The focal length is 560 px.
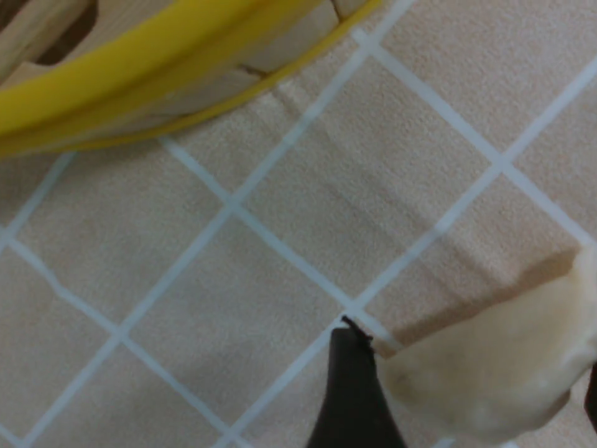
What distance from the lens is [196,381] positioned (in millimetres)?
148

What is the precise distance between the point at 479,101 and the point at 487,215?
0.085ft

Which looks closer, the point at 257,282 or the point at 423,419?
the point at 423,419

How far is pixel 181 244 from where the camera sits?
0.142 metres

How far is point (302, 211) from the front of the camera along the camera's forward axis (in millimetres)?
138

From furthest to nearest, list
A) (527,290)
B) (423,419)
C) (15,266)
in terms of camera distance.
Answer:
(15,266)
(527,290)
(423,419)

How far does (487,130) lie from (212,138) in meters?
0.064

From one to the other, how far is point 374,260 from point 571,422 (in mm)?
52

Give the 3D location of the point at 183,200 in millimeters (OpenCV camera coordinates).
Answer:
(-29, -6, 140)

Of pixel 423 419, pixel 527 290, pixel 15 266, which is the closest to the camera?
pixel 423 419

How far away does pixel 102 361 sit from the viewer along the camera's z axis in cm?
14.9

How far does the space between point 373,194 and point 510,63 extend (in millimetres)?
41

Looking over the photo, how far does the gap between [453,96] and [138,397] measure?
0.365ft

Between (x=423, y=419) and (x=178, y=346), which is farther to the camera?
(x=178, y=346)

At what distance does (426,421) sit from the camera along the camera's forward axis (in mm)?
81

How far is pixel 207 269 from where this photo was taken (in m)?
0.142

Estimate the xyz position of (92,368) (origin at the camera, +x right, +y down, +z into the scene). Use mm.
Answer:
(-56, 39, 150)

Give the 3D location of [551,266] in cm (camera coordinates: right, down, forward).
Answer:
(5.5, 0.9, 12.8)

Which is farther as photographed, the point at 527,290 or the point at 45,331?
the point at 45,331

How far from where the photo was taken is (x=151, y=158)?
13.9 cm

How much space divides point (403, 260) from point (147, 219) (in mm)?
65

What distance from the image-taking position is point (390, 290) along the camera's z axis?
0.440 feet

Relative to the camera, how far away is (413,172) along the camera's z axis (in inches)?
5.27
